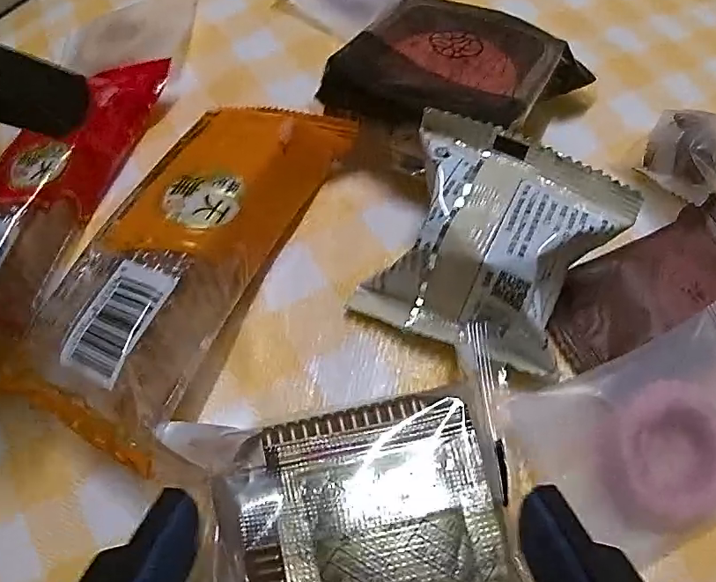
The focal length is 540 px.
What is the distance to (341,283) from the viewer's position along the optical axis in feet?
0.51

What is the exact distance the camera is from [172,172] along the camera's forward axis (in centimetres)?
15.5

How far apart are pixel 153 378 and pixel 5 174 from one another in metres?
0.10

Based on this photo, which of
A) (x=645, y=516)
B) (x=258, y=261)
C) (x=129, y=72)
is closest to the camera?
(x=645, y=516)

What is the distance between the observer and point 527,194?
12.6 cm

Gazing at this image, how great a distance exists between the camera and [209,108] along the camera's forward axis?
7.71 inches

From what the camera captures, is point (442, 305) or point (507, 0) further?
point (507, 0)

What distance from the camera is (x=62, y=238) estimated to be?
0.522 ft

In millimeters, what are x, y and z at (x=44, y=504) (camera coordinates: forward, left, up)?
(128, 91, -59)

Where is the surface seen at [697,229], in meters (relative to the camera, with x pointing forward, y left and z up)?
(0.149, -0.108, 0.023)

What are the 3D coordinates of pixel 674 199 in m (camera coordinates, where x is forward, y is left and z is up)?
(0.159, -0.105, 0.033)

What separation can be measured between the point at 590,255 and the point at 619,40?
0.12m

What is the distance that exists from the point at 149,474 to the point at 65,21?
254mm

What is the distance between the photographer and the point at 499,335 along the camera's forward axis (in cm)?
13.0

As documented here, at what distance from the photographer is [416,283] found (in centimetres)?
13.5

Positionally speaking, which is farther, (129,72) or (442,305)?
(129,72)

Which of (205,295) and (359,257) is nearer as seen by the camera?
(205,295)

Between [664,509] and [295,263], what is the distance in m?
0.12

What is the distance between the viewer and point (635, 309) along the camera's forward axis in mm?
138

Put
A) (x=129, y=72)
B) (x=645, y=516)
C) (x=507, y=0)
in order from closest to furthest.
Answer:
(x=645, y=516)
(x=129, y=72)
(x=507, y=0)

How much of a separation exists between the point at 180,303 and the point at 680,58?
0.23 m

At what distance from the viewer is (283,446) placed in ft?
0.36

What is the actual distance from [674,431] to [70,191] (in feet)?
0.63
